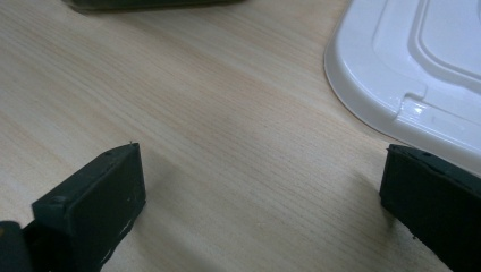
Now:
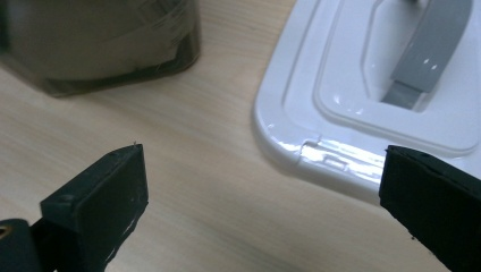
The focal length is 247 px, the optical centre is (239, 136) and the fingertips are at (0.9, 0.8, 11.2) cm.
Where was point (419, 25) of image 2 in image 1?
out of view
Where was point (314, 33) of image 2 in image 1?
out of view
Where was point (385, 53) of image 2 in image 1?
out of view
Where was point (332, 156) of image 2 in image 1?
[443, 116]
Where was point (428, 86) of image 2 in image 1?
out of view
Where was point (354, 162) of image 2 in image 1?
[471, 126]
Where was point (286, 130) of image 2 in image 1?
[380, 77]
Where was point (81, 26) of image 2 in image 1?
out of view
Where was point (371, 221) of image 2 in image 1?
out of view
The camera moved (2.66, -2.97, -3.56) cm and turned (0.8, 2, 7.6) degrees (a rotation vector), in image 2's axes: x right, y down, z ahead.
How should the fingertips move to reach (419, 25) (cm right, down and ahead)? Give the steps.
Same point in image 1: out of view, so can't triangulate
Depth ~ 14.3 cm
Right of the camera ~ 10.5 cm
Down from the camera ~ -6.6 cm
From the fingertips = (right, down, depth) - fingertips = (10.5, -6.6, 14.3) - (0.9, 0.8, 11.2) = (9.6, -7.4, 3.1) cm
Between the fingers? no
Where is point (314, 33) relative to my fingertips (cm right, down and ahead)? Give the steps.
Same point in image 1: out of view, so can't triangulate
Depth ~ 18.8 cm
Right of the camera = (x - centre x) * depth / focal length = (314 - 239) * 18.8 / 247 = 5.7 cm
Down from the camera = (y - centre y) * depth / focal length = (33 - 136) * 18.8 / 247 = -7.8 cm
From the fingertips = (right, down, depth) - fingertips = (5.7, -7.8, 18.8) - (0.9, 0.8, 11.2) = (4.8, -8.6, 7.6) cm
Between the fingers? no
